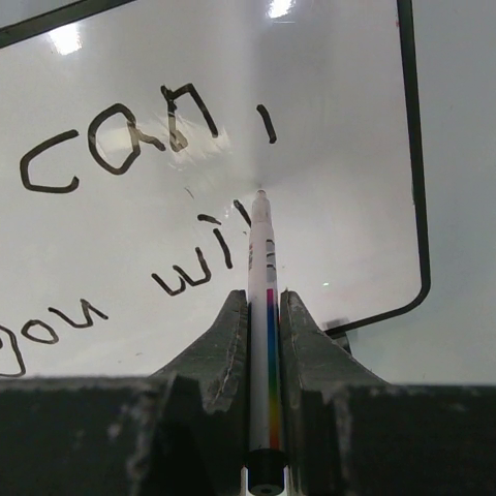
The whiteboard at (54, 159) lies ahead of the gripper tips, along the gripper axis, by 65 mm.
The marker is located 67 mm from the end effector's fingertips.
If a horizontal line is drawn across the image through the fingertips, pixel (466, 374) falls below it.
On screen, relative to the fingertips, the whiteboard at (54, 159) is higher.
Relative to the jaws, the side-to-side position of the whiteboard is 90 mm to the left.
